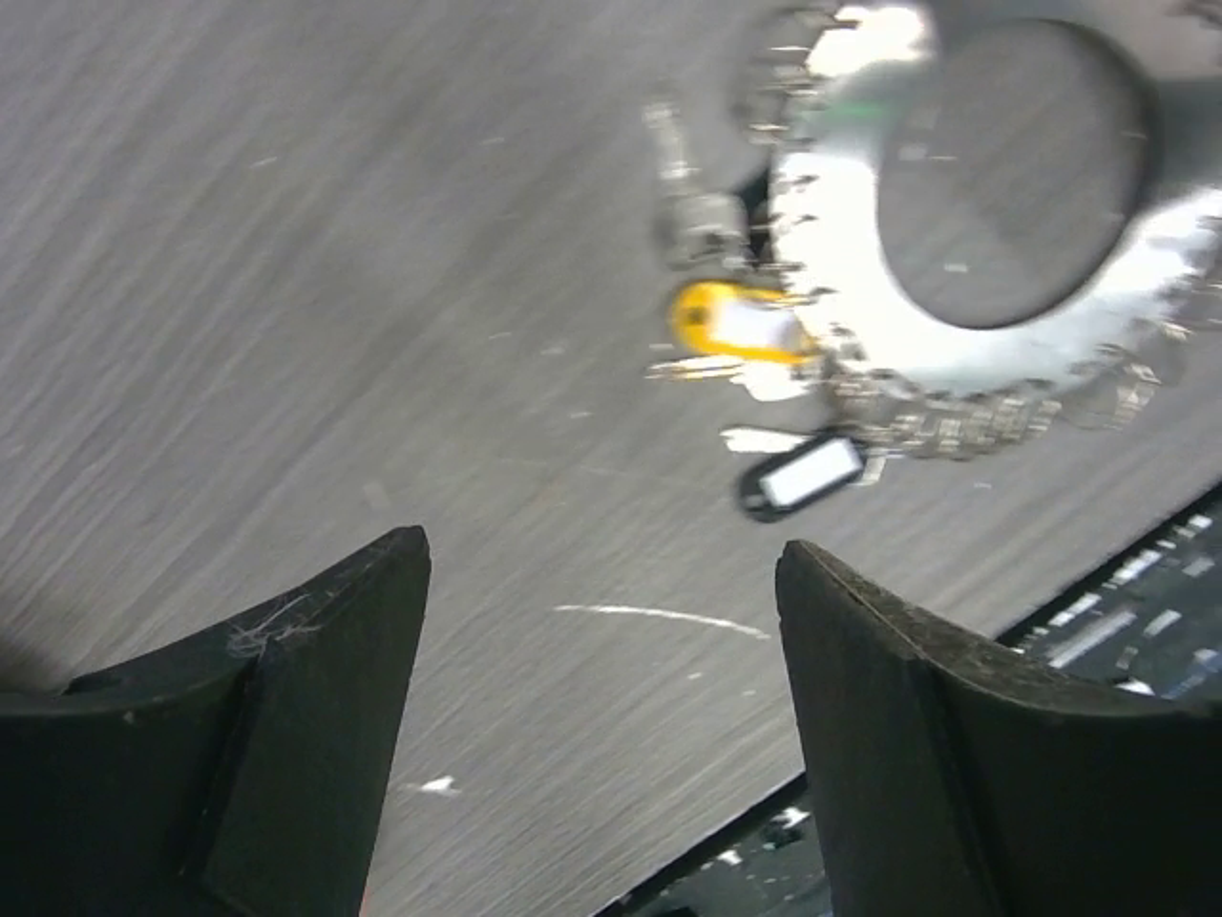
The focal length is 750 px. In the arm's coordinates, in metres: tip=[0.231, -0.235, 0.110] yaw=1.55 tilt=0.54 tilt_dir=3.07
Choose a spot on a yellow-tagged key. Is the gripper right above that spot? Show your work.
Yellow-tagged key: pixel (718, 319)
Going straight down, the gripper lands at: (591, 411)
Gap right in the image ≈ 0.038 m
Gap up in the image ≈ 0.030 m
Image right, in the arm's axes = (cos(yaw), sin(yaw)) = (cos(1.55), sin(1.55)) = (0.021, 1.000)
Image up, in the arm's axes = (-sin(yaw), cos(yaw)) = (-1.000, 0.021)
Move = gap right · image right + gap up · image up = 0.038 · (0.021, 1.000) + 0.030 · (-1.000, 0.021) = (-0.029, 0.039) m
New position = tip + move = (0.231, -0.235) + (-0.029, 0.039) = (0.202, -0.196) m
Length of the move = √((-0.029)² + 0.039²) = 0.049 m
Lined up (within 0.02 m)? 0.049 ≥ 0.02, so no
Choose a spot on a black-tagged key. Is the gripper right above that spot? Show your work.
Black-tagged key: pixel (795, 478)
Going straight down, the gripper lands at: (591, 411)
Gap right in the image ≈ 0.069 m
Gap up in the image ≈ -0.024 m
Image right, in the arm's axes = (cos(yaw), sin(yaw)) = (cos(1.55), sin(1.55)) = (0.021, 1.000)
Image up, in the arm's axes = (-sin(yaw), cos(yaw)) = (-1.000, 0.021)
Move = gap right · image right + gap up · image up = 0.069 · (0.021, 1.000) + (-0.024) · (-1.000, 0.021) = (0.025, 0.068) m
New position = tip + move = (0.231, -0.235) + (0.025, 0.068) = (0.256, -0.167) m
Length of the move = √(0.025² + 0.068²) = 0.072 m
Lined up (within 0.02 m)? 0.072 ≥ 0.02, so no
